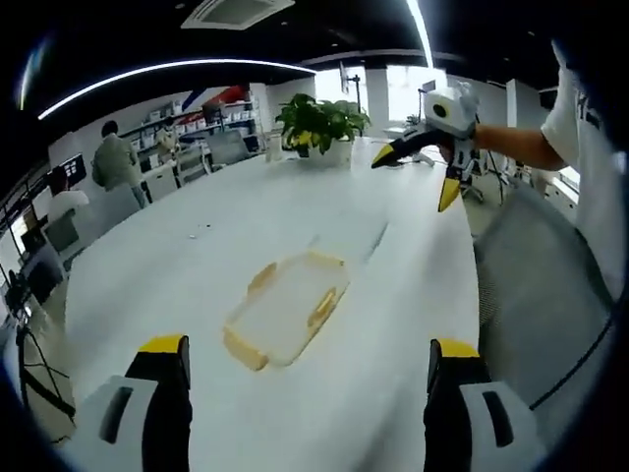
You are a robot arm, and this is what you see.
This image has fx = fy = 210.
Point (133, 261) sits 15.5 in from the camera.
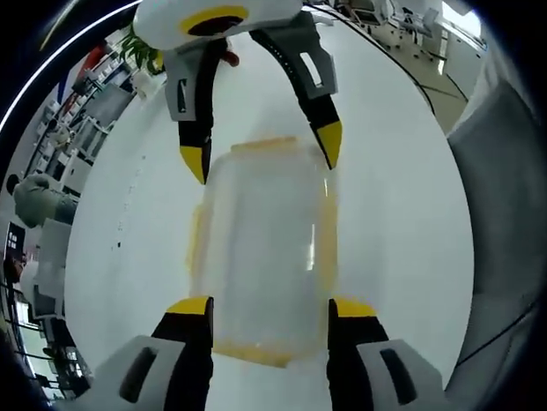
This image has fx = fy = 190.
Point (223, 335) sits 6.3 in from the camera.
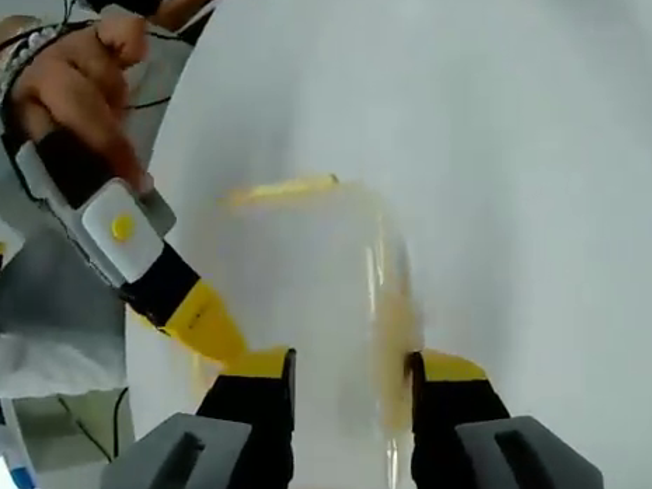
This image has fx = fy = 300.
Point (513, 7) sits 7.5 in from the camera.
